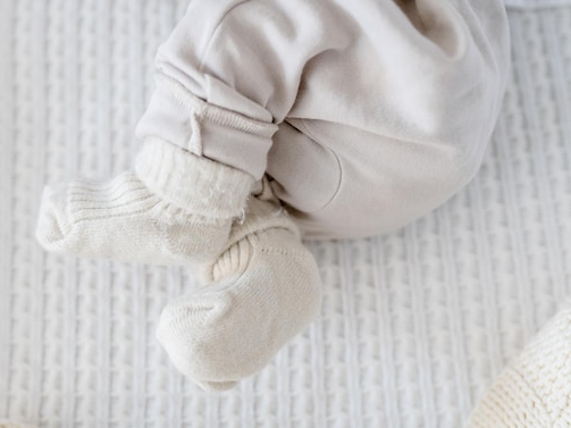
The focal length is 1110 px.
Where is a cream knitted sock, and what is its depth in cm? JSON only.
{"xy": [148, 210], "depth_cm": 49.8}
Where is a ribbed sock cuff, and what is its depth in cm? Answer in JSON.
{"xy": [192, 181], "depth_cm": 48.7}
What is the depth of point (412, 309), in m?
0.590
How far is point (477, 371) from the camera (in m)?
0.583
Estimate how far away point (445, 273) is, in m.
0.593
